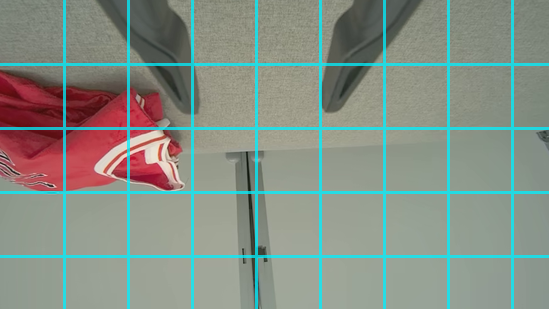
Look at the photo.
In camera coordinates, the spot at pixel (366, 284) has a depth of 0.791 m.
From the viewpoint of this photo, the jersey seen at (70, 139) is 0.271 m away.
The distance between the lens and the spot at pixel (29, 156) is 0.265 m.
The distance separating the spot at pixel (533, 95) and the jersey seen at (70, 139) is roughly 0.576 m.
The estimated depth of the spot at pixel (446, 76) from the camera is 0.356 m.
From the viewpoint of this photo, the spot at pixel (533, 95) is 0.429 m away.
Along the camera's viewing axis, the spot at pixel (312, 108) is 0.386 m out.
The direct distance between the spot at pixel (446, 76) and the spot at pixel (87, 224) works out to 0.826 m.
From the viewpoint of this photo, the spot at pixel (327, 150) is 0.925 m away.
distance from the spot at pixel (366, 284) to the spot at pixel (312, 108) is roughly 0.581 m
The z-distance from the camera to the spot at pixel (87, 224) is 0.771 m.
